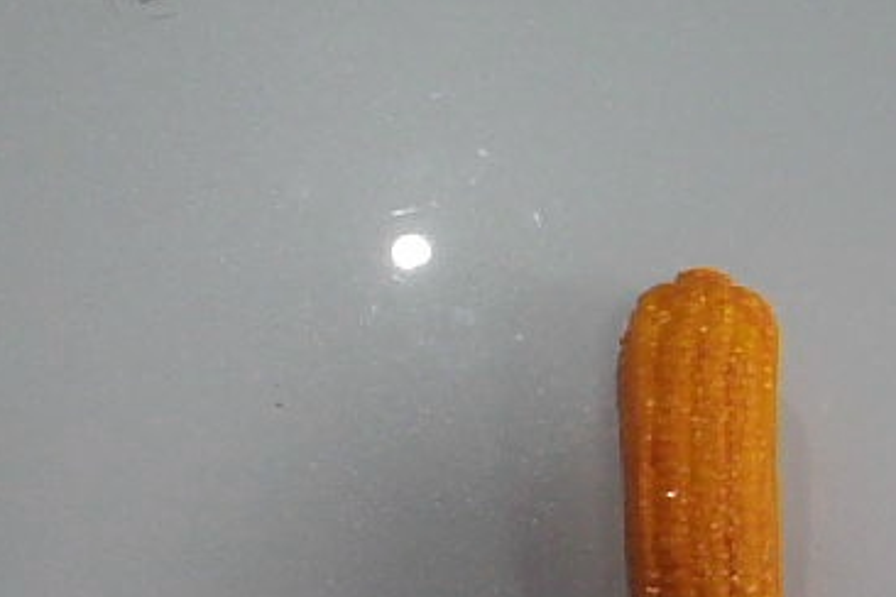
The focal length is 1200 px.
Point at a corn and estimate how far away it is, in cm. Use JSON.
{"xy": [701, 348], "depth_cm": 32.9}
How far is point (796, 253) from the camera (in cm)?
38.8
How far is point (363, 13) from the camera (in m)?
0.439
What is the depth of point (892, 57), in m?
0.415
